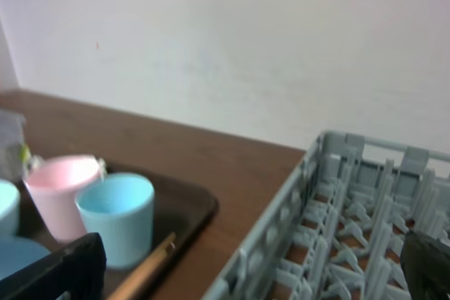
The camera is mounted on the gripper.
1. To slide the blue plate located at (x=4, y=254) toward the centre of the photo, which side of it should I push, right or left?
Left
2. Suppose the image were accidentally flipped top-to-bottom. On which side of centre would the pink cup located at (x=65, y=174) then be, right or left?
Left
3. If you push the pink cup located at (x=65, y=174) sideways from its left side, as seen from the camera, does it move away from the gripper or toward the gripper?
Toward the gripper
